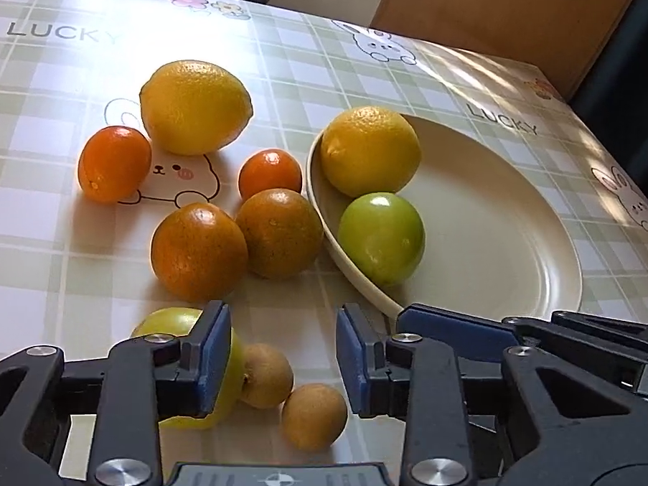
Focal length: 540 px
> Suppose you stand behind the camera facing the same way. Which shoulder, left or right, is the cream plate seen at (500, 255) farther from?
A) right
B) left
B)
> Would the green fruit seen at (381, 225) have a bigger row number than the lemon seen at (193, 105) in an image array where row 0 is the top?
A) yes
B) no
A)
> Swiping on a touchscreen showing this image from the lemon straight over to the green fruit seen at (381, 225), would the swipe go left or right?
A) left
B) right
B)
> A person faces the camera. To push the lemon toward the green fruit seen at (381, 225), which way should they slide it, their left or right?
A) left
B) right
A)
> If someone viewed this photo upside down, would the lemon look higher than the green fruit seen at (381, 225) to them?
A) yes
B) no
B)
